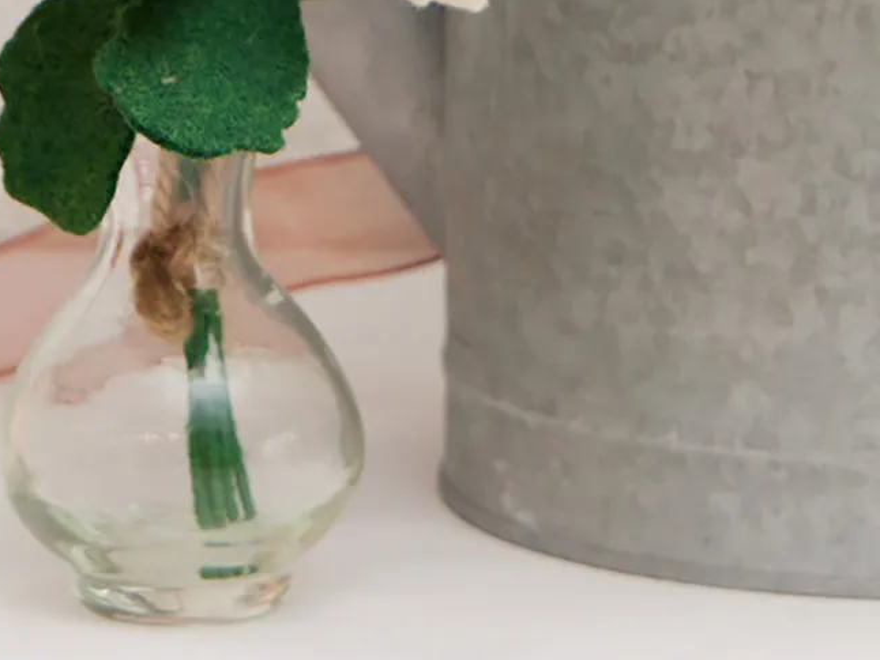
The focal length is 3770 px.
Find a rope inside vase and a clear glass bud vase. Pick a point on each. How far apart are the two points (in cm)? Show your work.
Rope inside vase: at (176, 249), depth ~ 64.7 cm
Clear glass bud vase: at (181, 408), depth ~ 64.6 cm
Offset across the image ~ 2.7 cm
Depth offset = 64.7 - 64.6 = 0.1 cm
Distance = sqrt(offset across the image**2 + depth offset**2) = sqrt(2.7**2 + 0.1**2) = 2.7 cm
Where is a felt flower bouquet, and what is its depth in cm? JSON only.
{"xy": [196, 97], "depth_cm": 60.4}
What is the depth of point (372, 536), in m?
0.697
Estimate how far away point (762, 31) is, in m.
0.650
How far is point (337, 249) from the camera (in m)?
0.793
